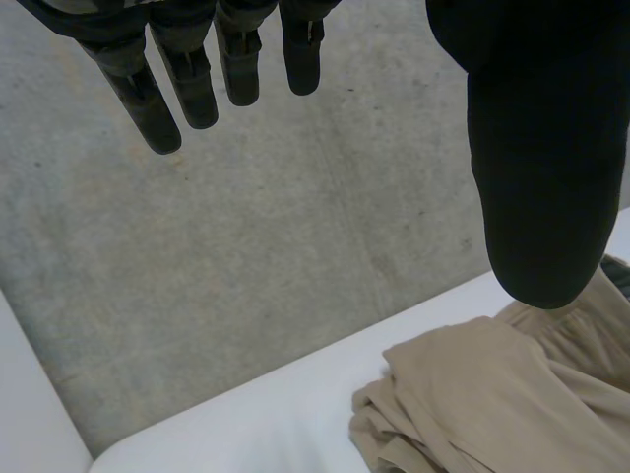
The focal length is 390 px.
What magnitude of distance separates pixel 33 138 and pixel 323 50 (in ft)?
1.596

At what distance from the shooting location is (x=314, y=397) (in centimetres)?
59.2

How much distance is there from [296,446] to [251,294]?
27.2 centimetres

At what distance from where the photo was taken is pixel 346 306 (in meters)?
0.735

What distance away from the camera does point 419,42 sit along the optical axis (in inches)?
27.95

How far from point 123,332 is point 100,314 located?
0.154 ft

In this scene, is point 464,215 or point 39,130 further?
point 464,215

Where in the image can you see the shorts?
[492,404]

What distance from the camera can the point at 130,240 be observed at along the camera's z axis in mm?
635

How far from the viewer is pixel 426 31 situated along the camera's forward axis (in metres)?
0.713

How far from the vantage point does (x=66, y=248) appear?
24.21 inches

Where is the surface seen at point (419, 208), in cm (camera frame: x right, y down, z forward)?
(20.1, -6.1, 74.7)

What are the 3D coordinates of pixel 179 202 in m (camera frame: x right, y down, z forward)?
(-0.228, -0.062, 0.645)

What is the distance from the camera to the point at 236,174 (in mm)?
661

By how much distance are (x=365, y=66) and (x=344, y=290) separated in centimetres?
41.0

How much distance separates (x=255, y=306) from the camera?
2.278 feet
